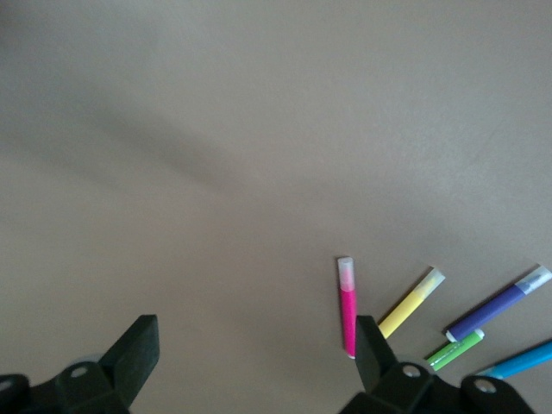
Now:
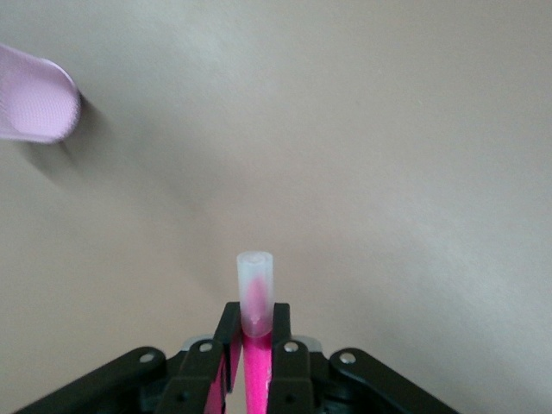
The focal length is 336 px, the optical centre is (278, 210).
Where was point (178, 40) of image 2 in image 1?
out of view
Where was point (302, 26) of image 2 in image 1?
out of view
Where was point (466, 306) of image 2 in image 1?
[458, 114]
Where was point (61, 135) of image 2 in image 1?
out of view
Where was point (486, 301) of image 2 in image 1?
[478, 104]
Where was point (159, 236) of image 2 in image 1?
[113, 105]
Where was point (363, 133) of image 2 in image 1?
out of view
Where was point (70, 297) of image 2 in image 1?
[36, 197]
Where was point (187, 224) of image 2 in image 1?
[140, 83]
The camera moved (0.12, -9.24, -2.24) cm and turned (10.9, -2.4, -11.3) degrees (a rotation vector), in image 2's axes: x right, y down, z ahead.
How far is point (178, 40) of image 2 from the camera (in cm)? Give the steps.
In image 1: out of view, so can't triangulate
Estimated depth ~ 32.1 cm
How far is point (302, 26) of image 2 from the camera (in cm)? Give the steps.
In image 1: out of view, so can't triangulate
Estimated depth ~ 31.0 cm
